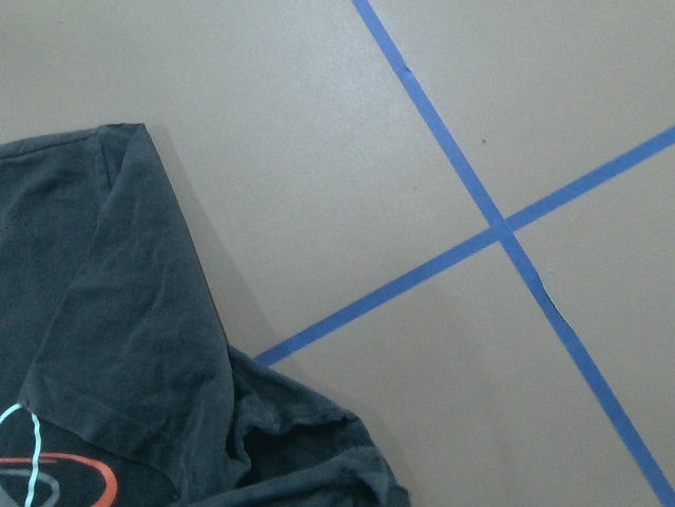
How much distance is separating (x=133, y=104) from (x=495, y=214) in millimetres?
280

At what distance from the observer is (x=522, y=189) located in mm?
316

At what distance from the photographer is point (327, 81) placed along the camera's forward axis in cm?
35.3

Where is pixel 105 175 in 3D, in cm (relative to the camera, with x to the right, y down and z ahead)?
(-17.2, -5.6, 35.9)

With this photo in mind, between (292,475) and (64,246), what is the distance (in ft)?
0.75

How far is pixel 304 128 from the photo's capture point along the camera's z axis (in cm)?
34.8

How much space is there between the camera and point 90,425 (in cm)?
32.4

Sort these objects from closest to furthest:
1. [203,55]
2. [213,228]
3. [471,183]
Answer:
1. [471,183]
2. [213,228]
3. [203,55]

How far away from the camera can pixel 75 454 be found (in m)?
0.32

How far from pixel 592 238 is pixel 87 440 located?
353 mm

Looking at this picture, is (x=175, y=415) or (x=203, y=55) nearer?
(x=175, y=415)

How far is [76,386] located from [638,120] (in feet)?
1.35

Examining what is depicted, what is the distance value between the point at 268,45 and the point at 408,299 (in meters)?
0.22

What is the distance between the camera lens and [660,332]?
0.944 ft

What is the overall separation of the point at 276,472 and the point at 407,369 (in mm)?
102

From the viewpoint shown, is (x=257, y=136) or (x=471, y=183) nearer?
(x=471, y=183)

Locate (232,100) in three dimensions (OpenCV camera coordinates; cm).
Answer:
(-7.9, -11.2, 36.2)

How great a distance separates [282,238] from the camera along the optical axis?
33.5 cm

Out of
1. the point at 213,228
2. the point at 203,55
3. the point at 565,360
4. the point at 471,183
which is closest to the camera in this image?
the point at 565,360

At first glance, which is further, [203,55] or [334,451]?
[203,55]

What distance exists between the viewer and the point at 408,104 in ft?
1.11

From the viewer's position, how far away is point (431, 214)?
12.68 inches

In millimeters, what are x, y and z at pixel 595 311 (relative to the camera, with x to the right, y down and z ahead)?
(155, 36, 295)
